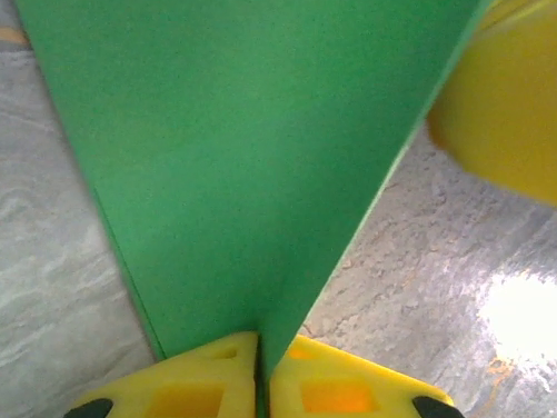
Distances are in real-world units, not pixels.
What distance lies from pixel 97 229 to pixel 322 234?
4.5 cm

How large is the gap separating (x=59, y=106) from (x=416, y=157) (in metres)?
0.088

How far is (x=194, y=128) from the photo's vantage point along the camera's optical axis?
0.083 meters

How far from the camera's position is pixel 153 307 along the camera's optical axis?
0.083 metres

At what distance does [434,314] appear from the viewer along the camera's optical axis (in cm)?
12.7

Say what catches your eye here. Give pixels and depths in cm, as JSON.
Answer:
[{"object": "paper", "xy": [260, 123], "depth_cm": 9.0}]

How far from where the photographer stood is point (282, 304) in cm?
9.3

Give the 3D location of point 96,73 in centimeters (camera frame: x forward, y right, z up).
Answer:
(7.5, -3.2, 2.4)

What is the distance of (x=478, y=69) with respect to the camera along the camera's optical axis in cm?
5.1

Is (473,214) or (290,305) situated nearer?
(290,305)

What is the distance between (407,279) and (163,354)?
0.221ft

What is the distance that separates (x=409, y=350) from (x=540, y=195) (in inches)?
3.20

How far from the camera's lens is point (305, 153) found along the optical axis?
9.4 cm

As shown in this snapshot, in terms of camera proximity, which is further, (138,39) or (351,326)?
(351,326)

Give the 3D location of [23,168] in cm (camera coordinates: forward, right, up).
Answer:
(7.1, -4.3, 0.7)

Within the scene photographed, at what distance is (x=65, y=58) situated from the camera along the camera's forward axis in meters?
0.072

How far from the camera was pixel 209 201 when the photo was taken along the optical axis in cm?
8.6

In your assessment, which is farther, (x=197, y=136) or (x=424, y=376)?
(x=424, y=376)
